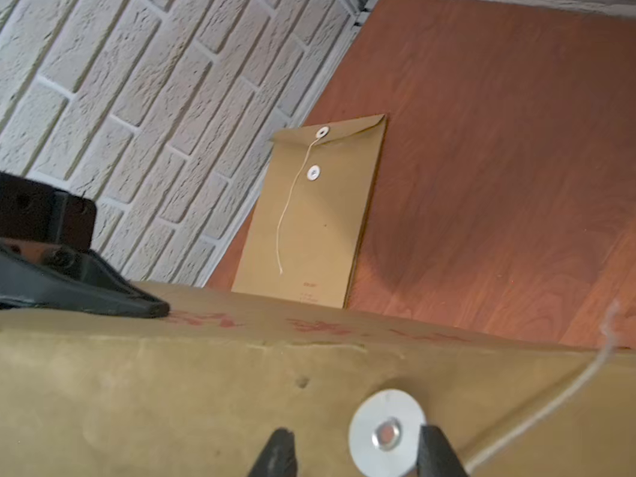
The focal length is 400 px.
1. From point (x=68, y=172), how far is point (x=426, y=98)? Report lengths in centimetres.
~52.2 centimetres
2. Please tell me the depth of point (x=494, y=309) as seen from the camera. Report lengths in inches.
~16.4 inches
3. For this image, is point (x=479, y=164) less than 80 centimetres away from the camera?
yes
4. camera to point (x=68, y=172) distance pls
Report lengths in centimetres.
~61.7 centimetres
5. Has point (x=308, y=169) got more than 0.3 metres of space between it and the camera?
yes
